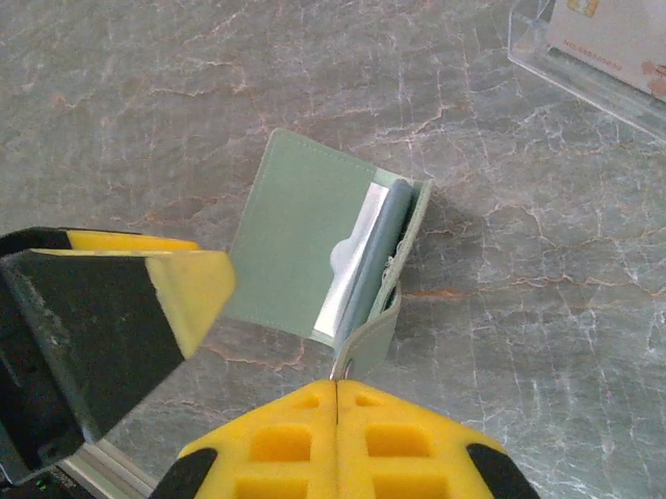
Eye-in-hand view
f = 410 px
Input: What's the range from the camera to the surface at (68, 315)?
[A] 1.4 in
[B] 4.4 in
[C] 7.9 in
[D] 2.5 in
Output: B
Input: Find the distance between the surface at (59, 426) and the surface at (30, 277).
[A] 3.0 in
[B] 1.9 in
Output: B
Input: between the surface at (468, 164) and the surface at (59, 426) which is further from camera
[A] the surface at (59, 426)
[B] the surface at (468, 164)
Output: B
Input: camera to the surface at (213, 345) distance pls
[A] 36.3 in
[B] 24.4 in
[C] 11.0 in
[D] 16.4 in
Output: C
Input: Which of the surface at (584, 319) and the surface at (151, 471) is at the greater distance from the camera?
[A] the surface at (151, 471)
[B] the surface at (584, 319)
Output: A
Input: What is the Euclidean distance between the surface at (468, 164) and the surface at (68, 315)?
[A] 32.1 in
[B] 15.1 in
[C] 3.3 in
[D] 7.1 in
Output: D
